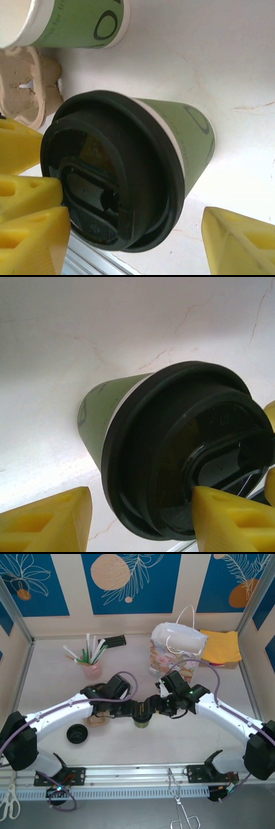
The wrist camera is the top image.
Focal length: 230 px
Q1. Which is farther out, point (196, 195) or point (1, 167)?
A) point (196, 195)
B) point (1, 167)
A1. A

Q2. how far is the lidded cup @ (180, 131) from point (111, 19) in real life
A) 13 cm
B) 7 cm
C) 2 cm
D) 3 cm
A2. A

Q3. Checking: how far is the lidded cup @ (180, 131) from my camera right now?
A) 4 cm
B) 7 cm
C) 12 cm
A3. C

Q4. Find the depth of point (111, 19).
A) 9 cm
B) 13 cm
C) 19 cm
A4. C

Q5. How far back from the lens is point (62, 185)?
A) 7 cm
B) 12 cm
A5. B

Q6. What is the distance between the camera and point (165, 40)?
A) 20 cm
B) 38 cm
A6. A

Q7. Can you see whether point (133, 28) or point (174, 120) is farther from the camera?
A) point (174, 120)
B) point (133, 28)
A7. B

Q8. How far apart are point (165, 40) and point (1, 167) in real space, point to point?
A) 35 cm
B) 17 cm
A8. B

